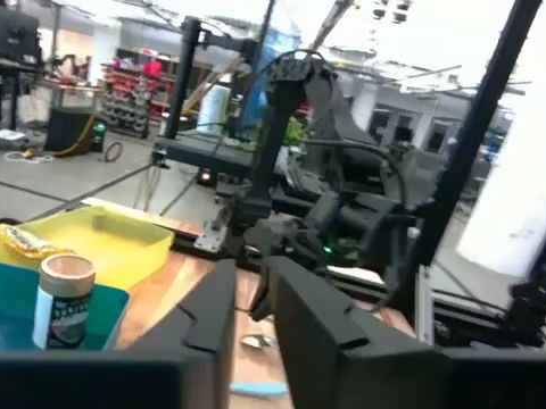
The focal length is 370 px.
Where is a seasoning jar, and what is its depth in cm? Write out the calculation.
Location: (65, 268)
Edge pixels: (36, 299), (88, 304)
Size in pixels = √((88 − 36)² + (304 − 299)²) = 52 px
Physical size ≈ 5.4 cm
Depth = focal length × physical size ÷ size in pixels = 370 × 5.4 ÷ 52 = 38.4 cm
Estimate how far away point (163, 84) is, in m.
5.018
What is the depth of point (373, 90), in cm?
456.7
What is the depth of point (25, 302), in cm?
47.5
